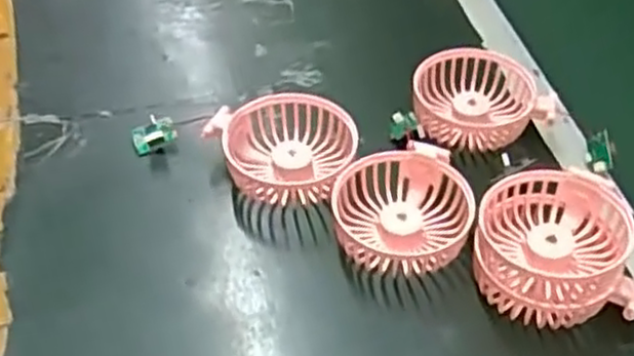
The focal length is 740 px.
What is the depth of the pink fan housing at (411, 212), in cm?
48.5
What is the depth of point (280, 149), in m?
0.501
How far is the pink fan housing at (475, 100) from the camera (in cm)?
56.2
